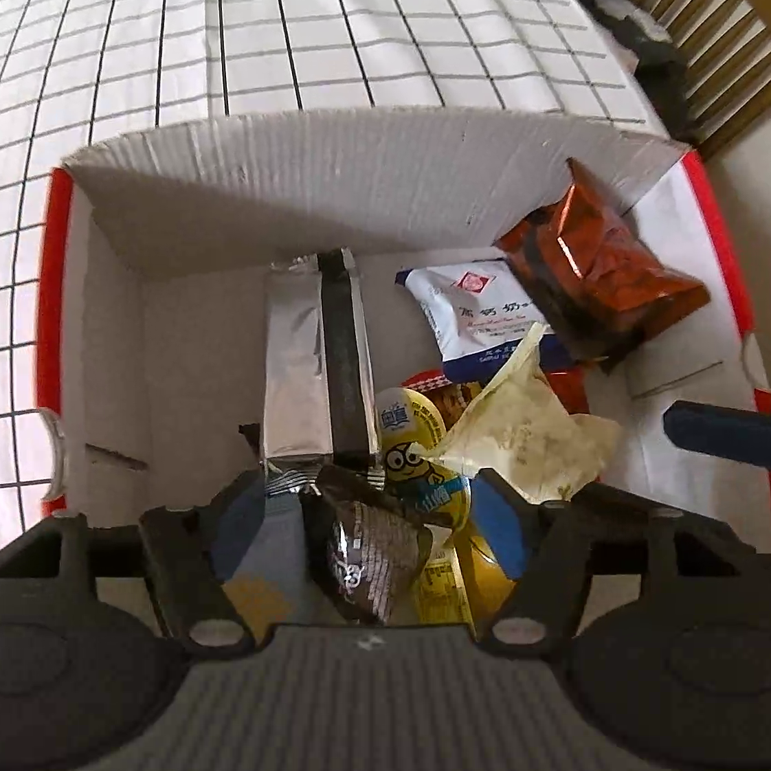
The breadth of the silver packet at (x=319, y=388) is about 44 mm.
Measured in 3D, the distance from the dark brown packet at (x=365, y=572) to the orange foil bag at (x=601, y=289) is 157 mm.
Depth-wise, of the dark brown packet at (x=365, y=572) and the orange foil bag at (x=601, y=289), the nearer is the dark brown packet.
